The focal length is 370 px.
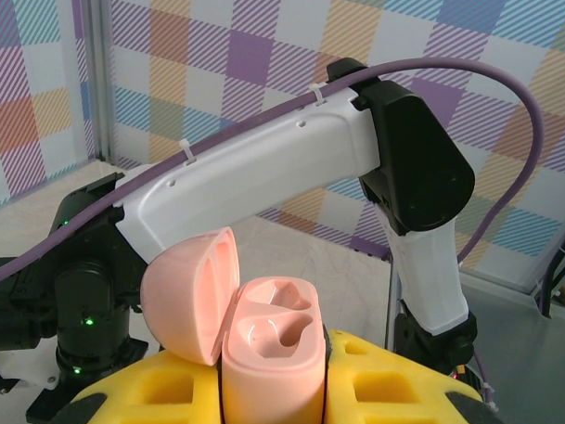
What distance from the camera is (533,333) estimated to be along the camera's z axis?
66.5 cm

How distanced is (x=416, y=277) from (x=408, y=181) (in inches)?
5.74

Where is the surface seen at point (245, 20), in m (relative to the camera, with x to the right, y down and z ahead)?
(-0.070, -0.359, 0.682)

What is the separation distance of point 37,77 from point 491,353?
951 mm

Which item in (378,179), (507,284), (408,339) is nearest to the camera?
(378,179)

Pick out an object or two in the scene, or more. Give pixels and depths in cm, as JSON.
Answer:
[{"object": "open charging case", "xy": [273, 359], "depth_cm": 6.4}]

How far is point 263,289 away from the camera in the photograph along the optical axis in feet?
0.320

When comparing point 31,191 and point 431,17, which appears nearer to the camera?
point 431,17

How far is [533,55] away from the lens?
0.584m

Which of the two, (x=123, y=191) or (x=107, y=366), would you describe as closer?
(x=123, y=191)

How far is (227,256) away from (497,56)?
674 millimetres

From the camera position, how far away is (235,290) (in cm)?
9.5

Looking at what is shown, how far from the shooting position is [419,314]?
0.409m

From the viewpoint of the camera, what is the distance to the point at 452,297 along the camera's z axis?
1.298 ft

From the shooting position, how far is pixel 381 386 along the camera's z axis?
0.222 ft

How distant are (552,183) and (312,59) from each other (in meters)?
0.490

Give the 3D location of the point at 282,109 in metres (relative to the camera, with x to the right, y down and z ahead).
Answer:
(0.000, -0.070, 0.250)

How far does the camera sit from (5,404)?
1.266 ft
